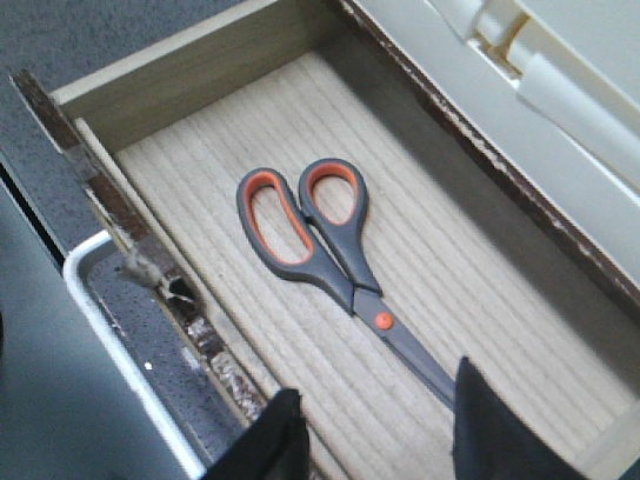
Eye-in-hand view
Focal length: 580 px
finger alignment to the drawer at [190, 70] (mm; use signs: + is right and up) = [-112, 60]
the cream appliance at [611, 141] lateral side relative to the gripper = right
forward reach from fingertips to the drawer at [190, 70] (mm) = 260
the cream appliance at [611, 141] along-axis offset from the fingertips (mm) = 130
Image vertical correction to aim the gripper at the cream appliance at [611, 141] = up
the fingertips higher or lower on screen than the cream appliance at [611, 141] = lower
